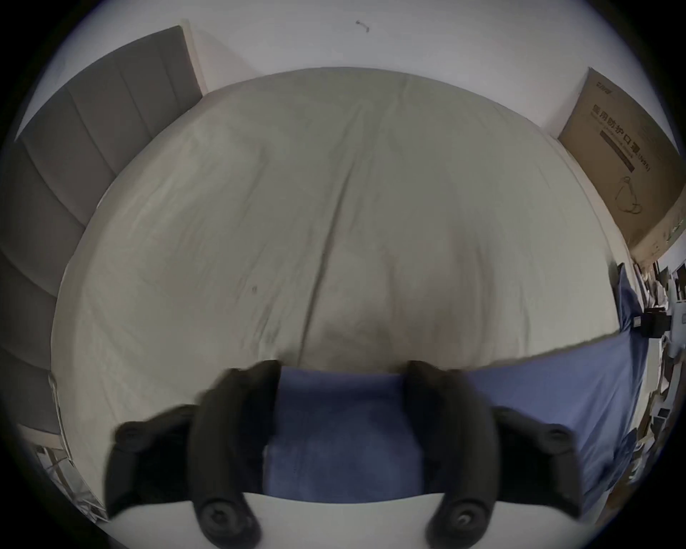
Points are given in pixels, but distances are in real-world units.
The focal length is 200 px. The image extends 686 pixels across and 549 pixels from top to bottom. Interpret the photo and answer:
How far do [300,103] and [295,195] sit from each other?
23.2 centimetres

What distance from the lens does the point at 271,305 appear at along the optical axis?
11.4 cm

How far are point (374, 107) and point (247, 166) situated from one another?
7.93 inches

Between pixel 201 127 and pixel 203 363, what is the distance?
403 millimetres

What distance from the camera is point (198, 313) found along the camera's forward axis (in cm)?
11.1

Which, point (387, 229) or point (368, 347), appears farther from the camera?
point (387, 229)

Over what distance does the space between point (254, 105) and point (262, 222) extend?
30.6cm

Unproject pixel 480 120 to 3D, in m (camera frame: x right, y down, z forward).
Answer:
(0.241, -0.272, 0.234)

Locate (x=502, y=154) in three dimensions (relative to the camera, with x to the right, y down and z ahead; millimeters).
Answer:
(217, -164, 187)

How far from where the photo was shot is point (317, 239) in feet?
0.429

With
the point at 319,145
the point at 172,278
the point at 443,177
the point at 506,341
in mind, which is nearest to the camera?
the point at 506,341

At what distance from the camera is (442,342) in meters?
0.103

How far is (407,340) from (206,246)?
6.06 inches

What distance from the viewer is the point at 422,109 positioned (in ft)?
0.747

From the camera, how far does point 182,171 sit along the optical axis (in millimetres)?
183

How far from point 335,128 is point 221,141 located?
0.157 meters

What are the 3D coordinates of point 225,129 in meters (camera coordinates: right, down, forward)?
(-0.179, -0.222, 0.222)

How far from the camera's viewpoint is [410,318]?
109mm

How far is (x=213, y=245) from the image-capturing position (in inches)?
5.21

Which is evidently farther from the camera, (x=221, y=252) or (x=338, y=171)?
(x=338, y=171)

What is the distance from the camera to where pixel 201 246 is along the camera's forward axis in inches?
5.22

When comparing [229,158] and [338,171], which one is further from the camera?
[229,158]

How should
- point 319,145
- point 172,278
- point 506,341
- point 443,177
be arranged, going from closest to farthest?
point 506,341
point 172,278
point 443,177
point 319,145
